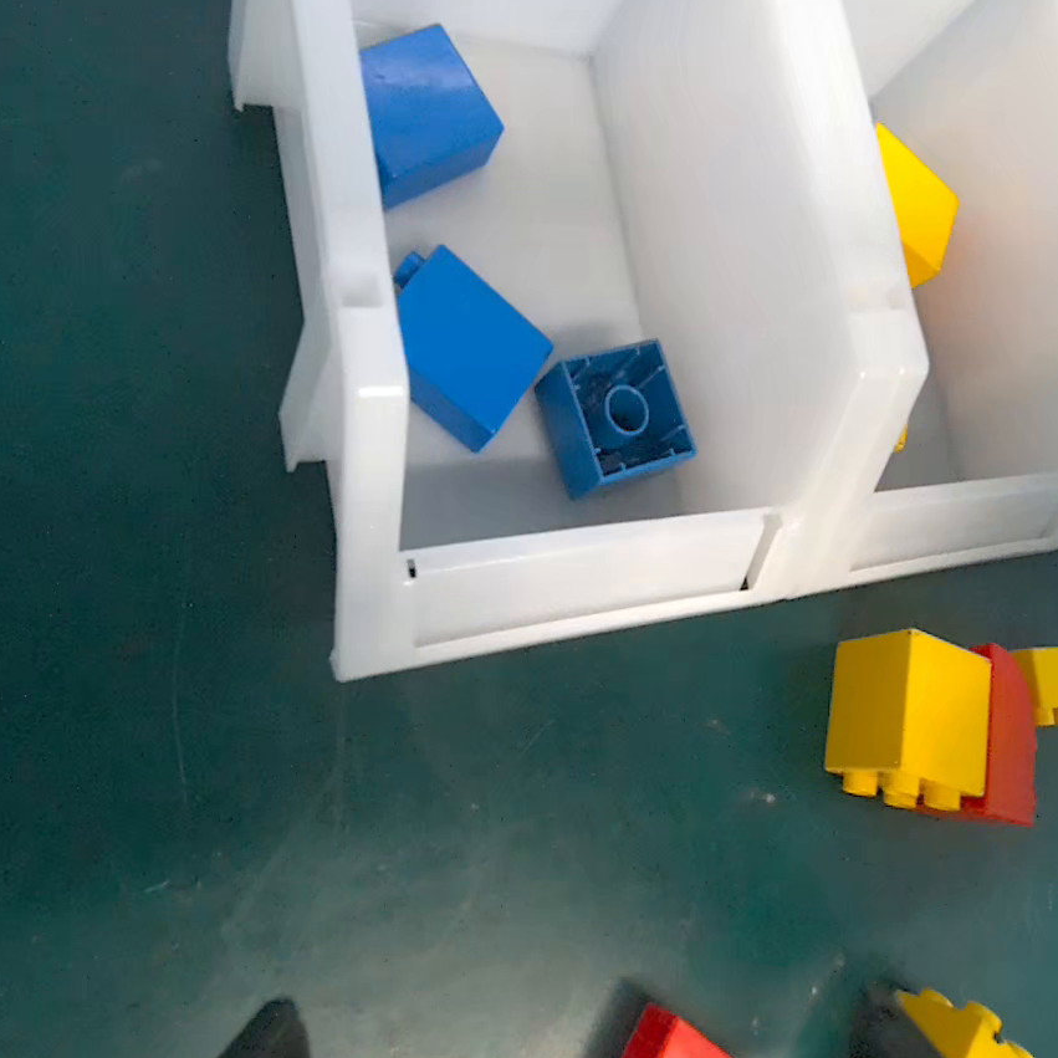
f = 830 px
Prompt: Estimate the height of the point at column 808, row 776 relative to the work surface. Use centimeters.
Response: 0.0

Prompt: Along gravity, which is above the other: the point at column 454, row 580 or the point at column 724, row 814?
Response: point at column 454, row 580

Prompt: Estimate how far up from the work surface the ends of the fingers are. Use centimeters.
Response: 11.1

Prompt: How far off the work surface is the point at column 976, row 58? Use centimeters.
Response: 4.4

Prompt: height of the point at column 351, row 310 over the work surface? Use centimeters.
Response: 7.5

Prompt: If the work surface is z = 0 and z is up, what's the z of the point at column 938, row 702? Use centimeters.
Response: 3.0

